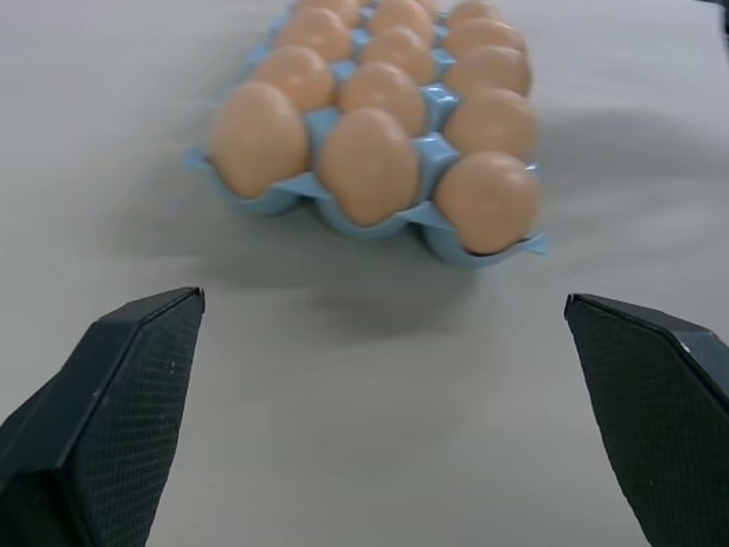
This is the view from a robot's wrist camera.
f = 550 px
Which of the spot at (460,283) and the spot at (95,371) is the camera farther from?
The spot at (460,283)
Could you check which is nearer to the camera, the spot at (374,129) or the spot at (127,305)?
The spot at (127,305)
In the actual world, the spot at (374,129) is how far from the spot at (127,305)? No need to be exact.
Approximately 15 cm
Would you say the spot at (370,257) sits under 54 cm away from the camera? True or false?
True
Is the spot at (229,102) in excess of 30 cm from the lens? True or false?
False
Estimate the camera's range to the spot at (400,106). No need to be exact.
Approximately 23 cm
